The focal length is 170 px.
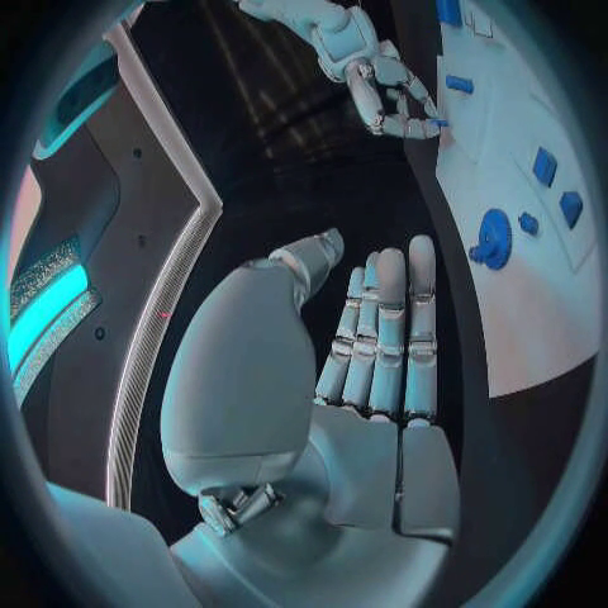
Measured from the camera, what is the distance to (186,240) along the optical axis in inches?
51.45

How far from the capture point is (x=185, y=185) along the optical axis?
1.260 m

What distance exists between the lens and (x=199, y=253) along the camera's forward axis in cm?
139.6

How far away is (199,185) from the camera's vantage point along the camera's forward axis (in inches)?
53.38

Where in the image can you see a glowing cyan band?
(46, 310)

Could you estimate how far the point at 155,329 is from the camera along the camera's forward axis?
1116 millimetres

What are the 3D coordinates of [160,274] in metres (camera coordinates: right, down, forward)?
(-1.273, -0.208, 1.160)

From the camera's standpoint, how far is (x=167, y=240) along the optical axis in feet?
3.920

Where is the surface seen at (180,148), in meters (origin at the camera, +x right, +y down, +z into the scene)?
(-1.243, -1.226, 1.147)

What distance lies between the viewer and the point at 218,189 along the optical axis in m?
1.507

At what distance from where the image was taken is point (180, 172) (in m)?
1.195
